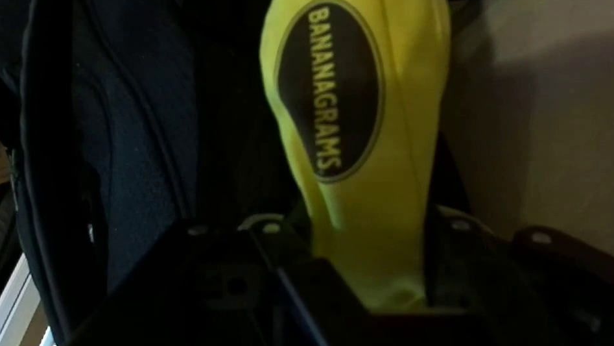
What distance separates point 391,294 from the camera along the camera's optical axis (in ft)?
0.476

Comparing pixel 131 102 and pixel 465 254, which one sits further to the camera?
pixel 131 102

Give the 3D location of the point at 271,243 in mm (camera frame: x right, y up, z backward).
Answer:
(-9, -18, -125)

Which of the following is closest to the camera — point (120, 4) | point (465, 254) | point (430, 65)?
point (465, 254)

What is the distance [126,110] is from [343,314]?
0.274 meters

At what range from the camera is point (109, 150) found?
34.1 cm

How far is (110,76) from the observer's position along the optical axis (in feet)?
1.063

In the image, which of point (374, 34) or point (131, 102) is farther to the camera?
point (131, 102)

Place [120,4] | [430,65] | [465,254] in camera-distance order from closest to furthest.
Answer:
1. [465,254]
2. [430,65]
3. [120,4]

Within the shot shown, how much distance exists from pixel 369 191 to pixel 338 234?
0.016 meters

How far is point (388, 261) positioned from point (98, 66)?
0.275 meters

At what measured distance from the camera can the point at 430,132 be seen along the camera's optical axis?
13.7 centimetres

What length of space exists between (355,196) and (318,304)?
53mm

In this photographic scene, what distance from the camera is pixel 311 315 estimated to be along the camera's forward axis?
8.6 centimetres

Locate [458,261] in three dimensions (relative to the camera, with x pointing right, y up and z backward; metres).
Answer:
(0.034, -0.020, -0.110)

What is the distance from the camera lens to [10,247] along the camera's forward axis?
7.770 feet

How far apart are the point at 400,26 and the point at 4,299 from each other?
102.50 inches

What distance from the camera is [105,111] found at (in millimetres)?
339

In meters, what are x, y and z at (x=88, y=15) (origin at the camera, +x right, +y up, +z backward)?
(-0.152, 0.110, -0.319)

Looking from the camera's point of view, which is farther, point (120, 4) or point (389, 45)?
point (120, 4)

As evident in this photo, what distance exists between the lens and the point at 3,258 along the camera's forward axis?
233.0 centimetres

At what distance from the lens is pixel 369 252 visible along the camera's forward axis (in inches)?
5.60
